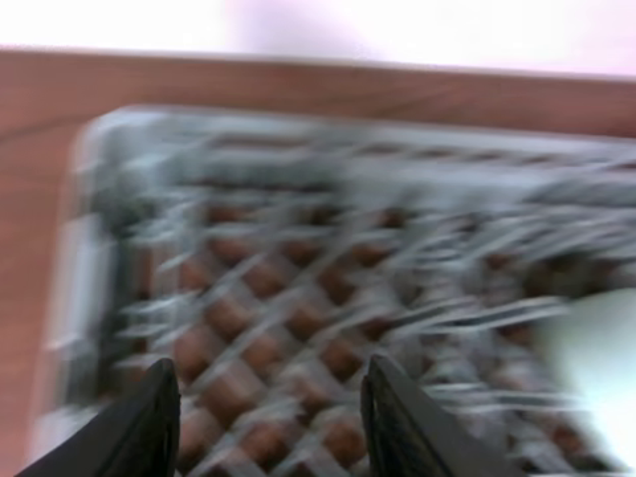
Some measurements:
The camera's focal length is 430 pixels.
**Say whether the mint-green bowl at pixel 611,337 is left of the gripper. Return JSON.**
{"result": false}

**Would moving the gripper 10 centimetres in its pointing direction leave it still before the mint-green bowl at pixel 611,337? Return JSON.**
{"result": true}

